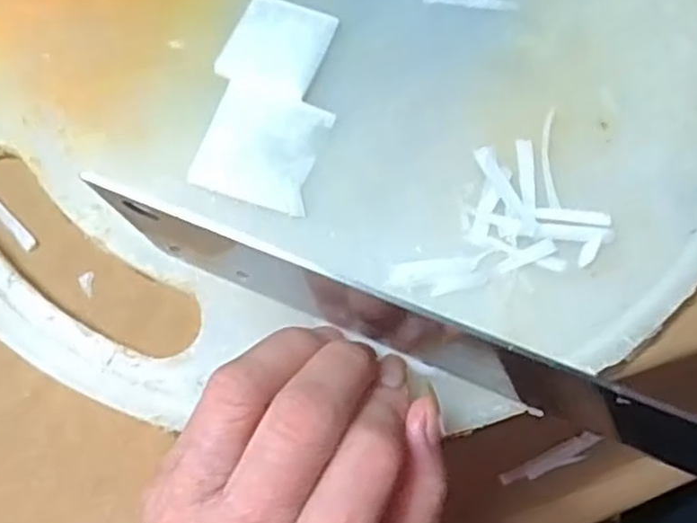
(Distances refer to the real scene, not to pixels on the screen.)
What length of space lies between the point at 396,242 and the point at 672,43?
0.14 metres

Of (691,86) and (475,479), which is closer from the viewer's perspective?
(691,86)

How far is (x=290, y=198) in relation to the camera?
24.4 centimetres

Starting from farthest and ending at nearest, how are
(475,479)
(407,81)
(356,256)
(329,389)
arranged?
(475,479)
(407,81)
(356,256)
(329,389)

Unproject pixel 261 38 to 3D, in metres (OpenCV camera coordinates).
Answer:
(-0.034, -0.087, 0.266)

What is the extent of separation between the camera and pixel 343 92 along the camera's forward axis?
0.853ft

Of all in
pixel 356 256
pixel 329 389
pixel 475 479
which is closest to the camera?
pixel 329 389

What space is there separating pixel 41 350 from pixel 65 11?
139 millimetres

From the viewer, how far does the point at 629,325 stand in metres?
0.23

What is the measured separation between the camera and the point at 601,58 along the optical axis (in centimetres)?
26.7

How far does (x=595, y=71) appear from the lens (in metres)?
0.26

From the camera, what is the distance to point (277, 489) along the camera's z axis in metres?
0.17

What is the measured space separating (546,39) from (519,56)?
0.56 inches

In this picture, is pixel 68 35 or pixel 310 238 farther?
pixel 68 35

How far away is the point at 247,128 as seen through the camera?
0.25 meters

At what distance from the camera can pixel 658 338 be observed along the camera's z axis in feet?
0.77

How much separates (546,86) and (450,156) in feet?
0.16

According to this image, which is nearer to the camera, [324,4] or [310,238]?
[310,238]

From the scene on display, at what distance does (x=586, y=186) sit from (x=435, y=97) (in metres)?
0.07

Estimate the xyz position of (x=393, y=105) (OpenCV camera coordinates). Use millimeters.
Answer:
(17, -59, 260)

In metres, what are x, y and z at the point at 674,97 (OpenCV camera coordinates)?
(0.125, -0.063, 0.262)

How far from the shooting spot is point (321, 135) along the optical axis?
0.25 m

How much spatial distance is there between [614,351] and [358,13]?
0.527ft
